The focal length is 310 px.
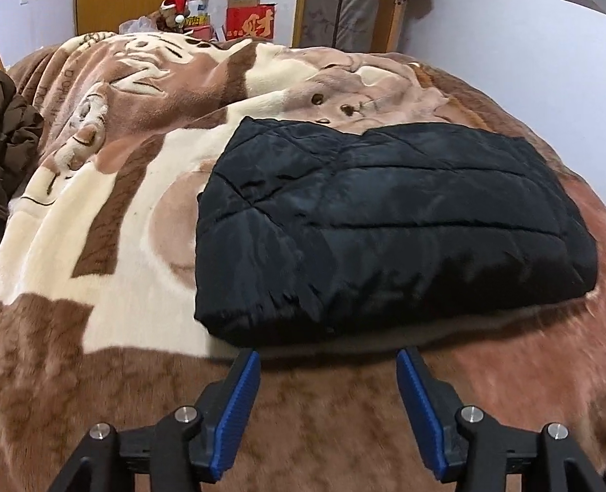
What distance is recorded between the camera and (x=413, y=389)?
85 millimetres

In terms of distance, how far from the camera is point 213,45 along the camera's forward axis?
2.144 ft

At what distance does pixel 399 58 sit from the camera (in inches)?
38.28

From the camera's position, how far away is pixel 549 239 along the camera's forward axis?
0.827ft

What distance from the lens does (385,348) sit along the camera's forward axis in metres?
0.264

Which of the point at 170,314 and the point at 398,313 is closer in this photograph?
the point at 398,313

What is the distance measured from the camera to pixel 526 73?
43.35 inches

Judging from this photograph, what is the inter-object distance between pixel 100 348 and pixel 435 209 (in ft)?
1.116

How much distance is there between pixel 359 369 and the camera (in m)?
0.249

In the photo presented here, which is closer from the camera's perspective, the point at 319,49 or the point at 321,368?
the point at 321,368

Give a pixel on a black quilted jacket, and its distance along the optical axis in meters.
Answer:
[391, 234], 0.234 meters

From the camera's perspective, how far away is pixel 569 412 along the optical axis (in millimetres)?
188

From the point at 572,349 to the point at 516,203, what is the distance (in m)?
0.198

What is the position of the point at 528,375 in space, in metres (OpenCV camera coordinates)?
(0.231, 0.130, 0.232)

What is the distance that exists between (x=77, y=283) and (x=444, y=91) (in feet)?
3.284

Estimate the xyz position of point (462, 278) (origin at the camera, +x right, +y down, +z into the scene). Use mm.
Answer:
(131, 25, 227)

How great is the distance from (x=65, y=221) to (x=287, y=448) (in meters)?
0.427

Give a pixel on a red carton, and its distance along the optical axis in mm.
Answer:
(250, 23), 2024 mm

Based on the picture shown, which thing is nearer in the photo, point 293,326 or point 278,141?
point 293,326
